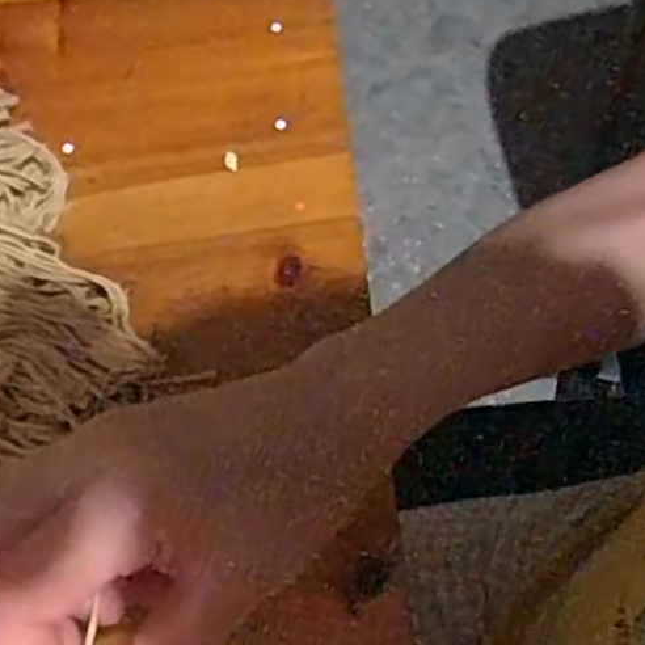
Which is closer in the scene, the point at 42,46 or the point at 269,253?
the point at 269,253

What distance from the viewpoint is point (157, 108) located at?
1.602 feet

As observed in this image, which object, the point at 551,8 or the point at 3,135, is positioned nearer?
the point at 3,135

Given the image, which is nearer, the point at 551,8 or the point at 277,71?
the point at 277,71

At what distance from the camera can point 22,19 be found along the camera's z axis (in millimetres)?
509

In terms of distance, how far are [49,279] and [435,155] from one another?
871 millimetres

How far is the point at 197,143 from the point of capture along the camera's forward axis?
479 mm

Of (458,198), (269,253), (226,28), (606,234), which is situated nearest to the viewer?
(606,234)

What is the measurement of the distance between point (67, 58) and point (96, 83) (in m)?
0.022

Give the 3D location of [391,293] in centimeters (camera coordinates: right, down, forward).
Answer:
(8.7, -3.7, 117.3)

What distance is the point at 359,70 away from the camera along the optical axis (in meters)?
1.281

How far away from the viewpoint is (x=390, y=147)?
4.068ft

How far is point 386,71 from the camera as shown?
1.286 meters

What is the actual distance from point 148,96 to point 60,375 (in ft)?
0.536

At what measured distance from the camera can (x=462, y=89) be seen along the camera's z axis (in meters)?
1.289

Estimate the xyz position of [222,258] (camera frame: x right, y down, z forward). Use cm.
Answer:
(-4.8, -3.1, 45.3)

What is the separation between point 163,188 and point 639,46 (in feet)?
1.946

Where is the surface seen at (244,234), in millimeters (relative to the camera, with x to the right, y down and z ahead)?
(-38, -43, 458)

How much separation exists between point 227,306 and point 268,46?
14.7cm

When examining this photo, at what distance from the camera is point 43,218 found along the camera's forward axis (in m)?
0.459

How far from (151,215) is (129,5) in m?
0.125

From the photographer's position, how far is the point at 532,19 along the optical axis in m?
1.325

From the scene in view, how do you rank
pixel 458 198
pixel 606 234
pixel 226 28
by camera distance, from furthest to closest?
1. pixel 458 198
2. pixel 226 28
3. pixel 606 234
